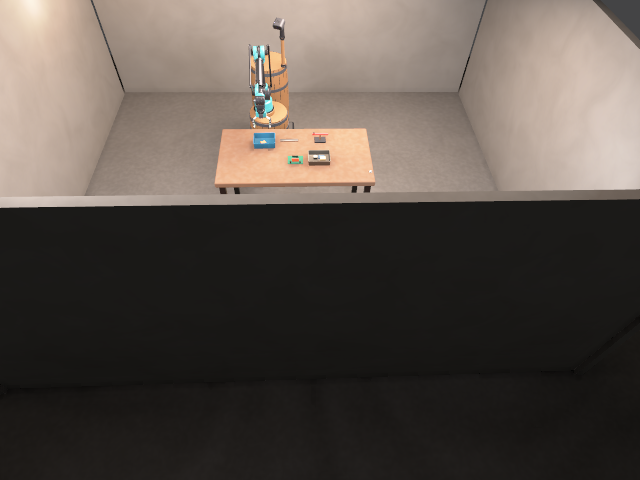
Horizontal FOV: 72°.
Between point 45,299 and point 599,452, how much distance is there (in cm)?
369.4

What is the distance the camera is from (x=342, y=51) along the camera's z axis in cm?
534.5

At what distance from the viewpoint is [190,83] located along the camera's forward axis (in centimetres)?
558.8

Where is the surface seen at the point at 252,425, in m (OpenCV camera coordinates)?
(-0.481, 1.323, 3.163)

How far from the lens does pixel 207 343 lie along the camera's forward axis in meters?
2.84

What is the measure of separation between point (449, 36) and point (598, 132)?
272.0cm

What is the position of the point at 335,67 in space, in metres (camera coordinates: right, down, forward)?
(0.192, -2.141, 5.504)

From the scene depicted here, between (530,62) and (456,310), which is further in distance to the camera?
(530,62)

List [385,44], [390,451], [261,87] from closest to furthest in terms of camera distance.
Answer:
[390,451]
[261,87]
[385,44]

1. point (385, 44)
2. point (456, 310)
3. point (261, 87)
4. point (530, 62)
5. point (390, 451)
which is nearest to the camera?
point (456, 310)

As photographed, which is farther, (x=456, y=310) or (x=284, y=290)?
(x=456, y=310)

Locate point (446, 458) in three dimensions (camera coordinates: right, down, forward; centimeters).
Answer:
(87.4, 150.9, 306.3)

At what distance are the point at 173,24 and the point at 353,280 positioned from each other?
4.18 meters

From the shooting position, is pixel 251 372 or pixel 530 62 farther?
pixel 530 62

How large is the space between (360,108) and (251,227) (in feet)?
13.20

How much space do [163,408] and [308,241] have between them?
199.8cm

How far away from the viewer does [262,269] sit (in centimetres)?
222.1

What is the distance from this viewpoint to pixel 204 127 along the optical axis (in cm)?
524.6

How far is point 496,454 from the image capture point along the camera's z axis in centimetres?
308.8

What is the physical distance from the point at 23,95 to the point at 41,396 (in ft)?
7.66

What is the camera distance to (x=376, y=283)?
2.37 metres

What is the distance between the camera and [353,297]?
97.32 inches

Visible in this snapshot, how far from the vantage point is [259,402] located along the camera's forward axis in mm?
3265
